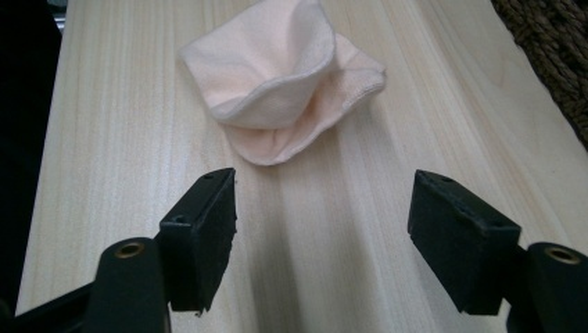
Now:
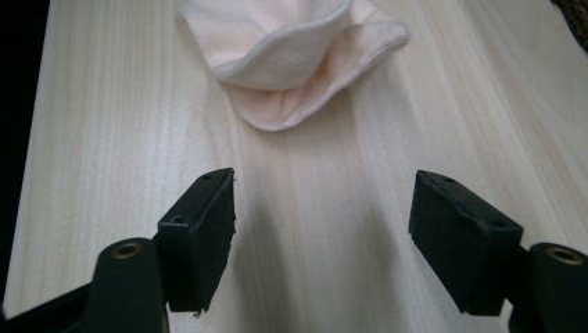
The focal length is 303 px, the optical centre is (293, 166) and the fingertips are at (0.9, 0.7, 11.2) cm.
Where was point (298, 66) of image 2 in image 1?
[288, 110]
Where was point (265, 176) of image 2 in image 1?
[259, 207]
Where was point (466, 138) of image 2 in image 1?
[442, 168]
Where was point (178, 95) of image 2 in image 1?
[178, 131]
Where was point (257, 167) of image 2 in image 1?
[251, 198]
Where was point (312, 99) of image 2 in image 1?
[301, 137]
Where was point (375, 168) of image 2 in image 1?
[359, 198]
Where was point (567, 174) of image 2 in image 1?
[533, 200]
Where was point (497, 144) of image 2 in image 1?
[470, 174]
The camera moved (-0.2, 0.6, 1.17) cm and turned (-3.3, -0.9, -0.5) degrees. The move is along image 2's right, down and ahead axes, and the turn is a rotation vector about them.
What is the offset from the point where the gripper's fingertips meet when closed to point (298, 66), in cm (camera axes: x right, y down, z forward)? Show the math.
Match in image 1: (288, 110)
Lens distortion: small
Corrected for the turn = (288, 110) rotated by (3.3, 0.9, 0.5) degrees = (293, 92)
Shift in y = 92 − 66 = 26 px
Pixels from centre = 92 − 166 = -74 px
Depth = (focal length × move down − pixels from centre × move ahead) ÷ shift = (303 × 0.6 − (-74) × 1.17) ÷ 26 = (181.8 − (-86.58)) ÷ 26 = 268.38 ÷ 26 = 10.3 cm
Right of the camera = (x − centre x) × depth ÷ focal length = (298 − 293) × 10.3 ÷ 303 = 0.2 cm
Down from the camera = (y − centre y) × depth ÷ focal length = (66 − 166) × 10.3 ÷ 303 = -3.4 cm
Offset = (right, down, depth) − fingertips = (0.2, -3.4, 10.3) − (0.9, 0.7, 11.2) = (-0.7, -4.1, -0.9) cm
Between the fingers? no
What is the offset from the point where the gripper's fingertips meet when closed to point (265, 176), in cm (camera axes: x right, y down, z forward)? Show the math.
Match in image 1: (259, 207)
Lens distortion: small
Corrected for the turn = (259, 207) rotated by (3.3, 0.9, 0.5) degrees = (264, 189)
Shift in y = 189 − 176 = 13 px
Pixels from centre = 189 − 166 = 23 px
Depth = (focal length × move down − pixels from centre × move ahead) ÷ shift = (303 × 0.6 − 23 × 1.17) ÷ 13 = (181.8 − 26.91) ÷ 13 = 154.89 ÷ 13 = 11.9 cm
Right of the camera = (x − centre x) × depth ÷ focal length = (265 − 293) × 11.9 ÷ 303 = -1.1 cm
Down from the camera = (y − centre y) × depth ÷ focal length = (176 − 166) × 11.9 ÷ 303 = 0.4 cm
Offset = (right, down, depth) − fingertips = (-1.1, 0.4, 11.9) − (0.9, 0.7, 11.2) = (-2.0, -0.3, 0.7) cm
Between the fingers? maybe
